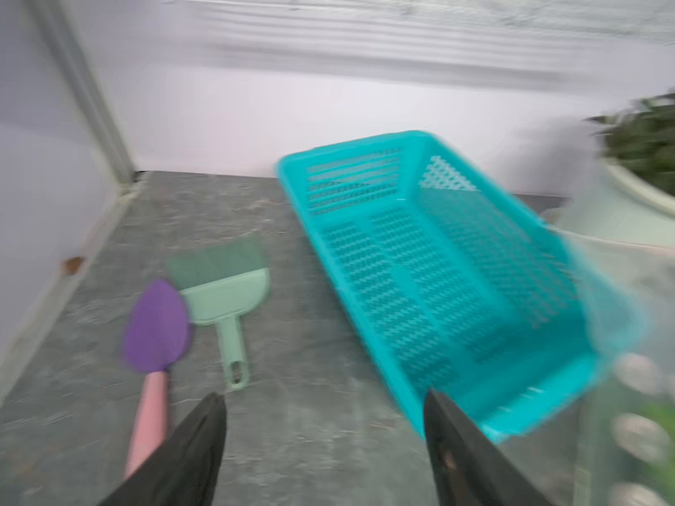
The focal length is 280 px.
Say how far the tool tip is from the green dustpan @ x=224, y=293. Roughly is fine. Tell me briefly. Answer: Estimated at 294 mm.
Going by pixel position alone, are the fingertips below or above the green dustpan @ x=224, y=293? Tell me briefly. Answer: The fingertips appear below the green dustpan @ x=224, y=293 in the image.
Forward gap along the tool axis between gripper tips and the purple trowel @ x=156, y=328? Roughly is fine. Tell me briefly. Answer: Roughly 192 mm ahead of the tips.
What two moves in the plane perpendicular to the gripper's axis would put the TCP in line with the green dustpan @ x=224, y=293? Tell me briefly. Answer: Go 121 mm to the left and 123 mm down.
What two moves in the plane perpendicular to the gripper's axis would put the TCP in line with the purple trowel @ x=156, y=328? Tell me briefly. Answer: You'd move 188 mm to the left and 136 mm down.
